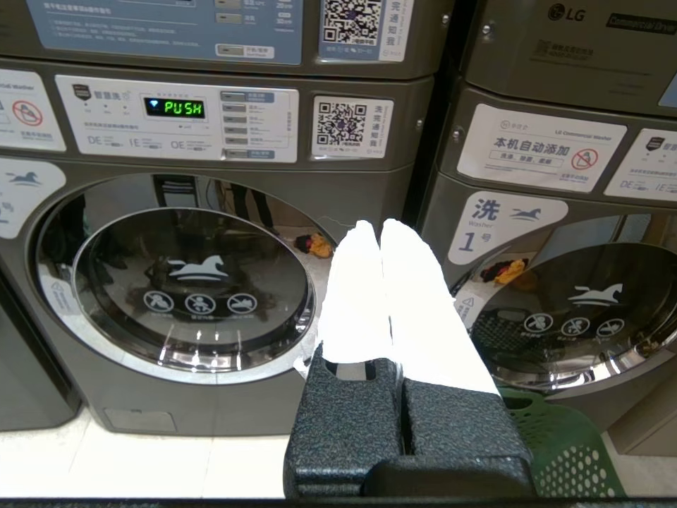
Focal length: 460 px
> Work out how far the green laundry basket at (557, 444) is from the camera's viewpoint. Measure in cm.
109.0
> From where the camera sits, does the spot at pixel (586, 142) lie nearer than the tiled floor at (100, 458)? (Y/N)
Y
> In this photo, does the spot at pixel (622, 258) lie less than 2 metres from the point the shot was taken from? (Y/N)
Y
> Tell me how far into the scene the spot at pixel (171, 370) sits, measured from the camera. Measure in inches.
37.2
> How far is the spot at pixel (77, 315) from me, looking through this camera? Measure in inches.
32.4
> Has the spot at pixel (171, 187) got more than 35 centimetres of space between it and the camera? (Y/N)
Y
